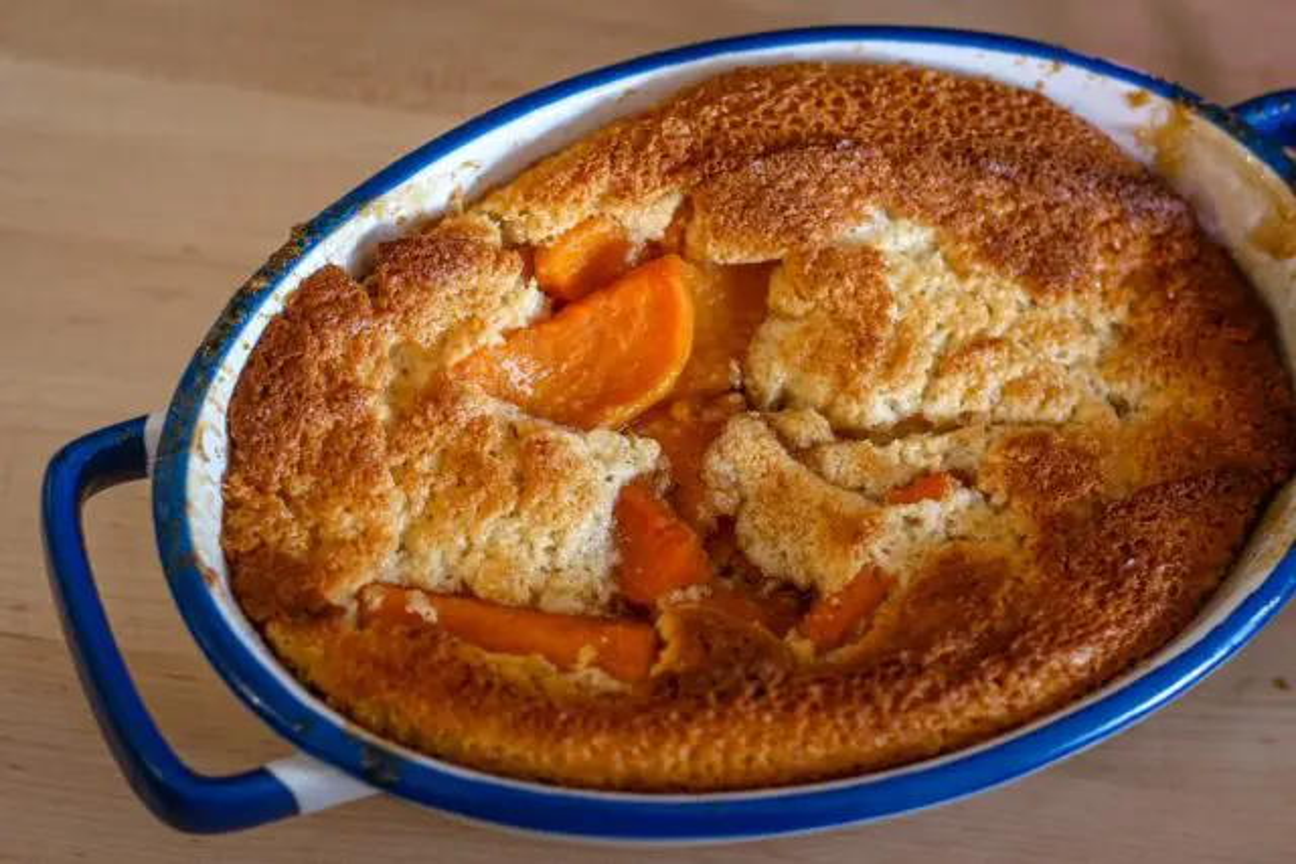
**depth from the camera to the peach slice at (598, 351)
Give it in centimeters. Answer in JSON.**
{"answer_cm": 49.2}

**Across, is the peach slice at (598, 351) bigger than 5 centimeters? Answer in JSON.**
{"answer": false}

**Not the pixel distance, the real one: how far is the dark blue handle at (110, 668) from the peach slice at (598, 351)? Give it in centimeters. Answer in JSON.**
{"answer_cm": 13.3}

